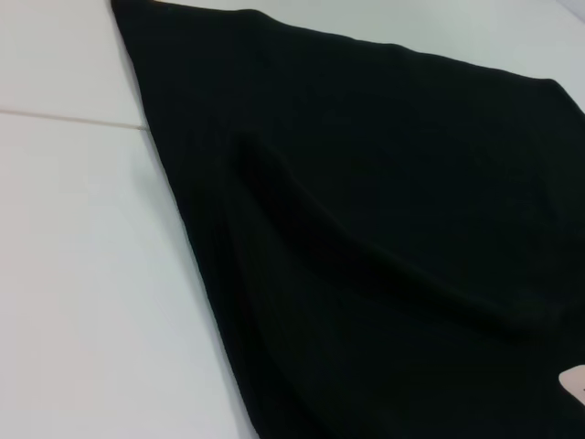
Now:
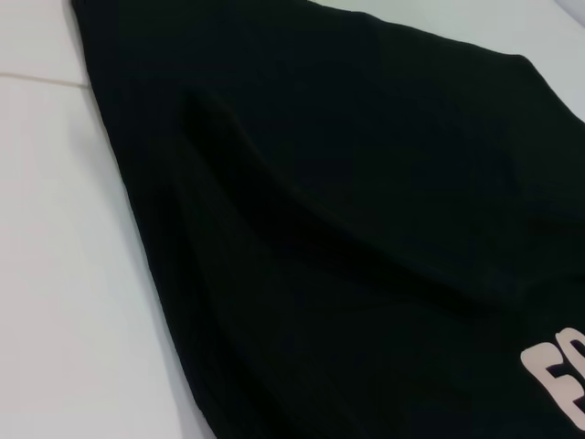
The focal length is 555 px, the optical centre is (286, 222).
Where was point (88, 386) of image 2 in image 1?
[159, 407]
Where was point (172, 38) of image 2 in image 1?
[218, 79]
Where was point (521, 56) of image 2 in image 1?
[551, 80]
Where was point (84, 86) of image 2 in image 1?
[142, 128]
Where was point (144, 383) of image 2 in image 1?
[208, 404]
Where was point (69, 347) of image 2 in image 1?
[140, 370]
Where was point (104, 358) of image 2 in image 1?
[172, 380]
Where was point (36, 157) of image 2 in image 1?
[103, 196]
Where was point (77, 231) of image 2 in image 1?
[142, 264]
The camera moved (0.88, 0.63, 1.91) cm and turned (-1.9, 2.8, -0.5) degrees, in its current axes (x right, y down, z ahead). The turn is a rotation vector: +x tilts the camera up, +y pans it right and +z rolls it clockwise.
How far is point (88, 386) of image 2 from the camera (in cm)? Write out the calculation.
Match in image 1: (159, 407)
Lens distortion: small
Without the rotation = (159, 407) rotated by (1.9, -2.8, 0.5) degrees = (130, 388)
Disparity in x = 130 - 88 = 42 px
Pixels from centre = 130 - 286 = -156 px
Depth = (focal length × move right - pixels from centre × move ahead) / disparity = (555 × 0.88 - (-156) × 1.91) / 42 = (488.4 - (-297.96)) / 42 = 786.36 / 42 = 18.7 cm
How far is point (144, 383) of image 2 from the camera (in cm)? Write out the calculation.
Match in image 1: (208, 404)
Lens distortion: small
Without the rotation = (208, 404) rotated by (1.9, -2.8, 0.5) degrees = (180, 384)
Disparity in x = 180 - 144 = 36 px
Pixels from centre = 180 - 286 = -106 px
Depth = (focal length × move right - pixels from centre × move ahead) / disparity = (555 × 0.88 - (-106) × 1.91) / 36 = (488.4 - (-202.46)) / 36 = 690.86 / 36 = 19.2 cm
